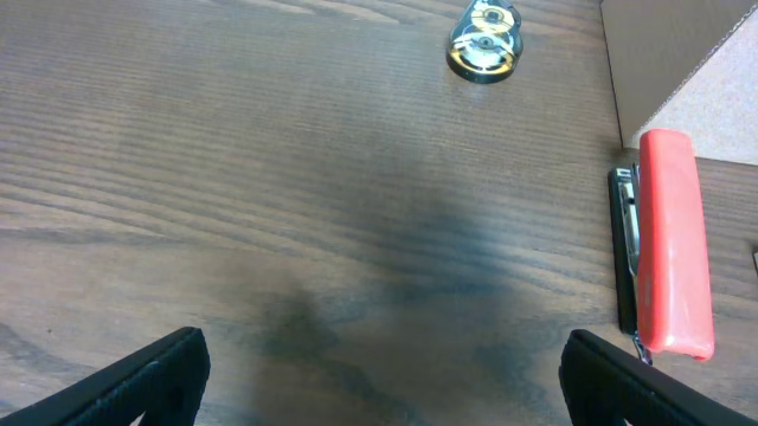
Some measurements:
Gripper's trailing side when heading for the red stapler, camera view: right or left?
left
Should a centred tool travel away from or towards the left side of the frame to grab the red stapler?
away from
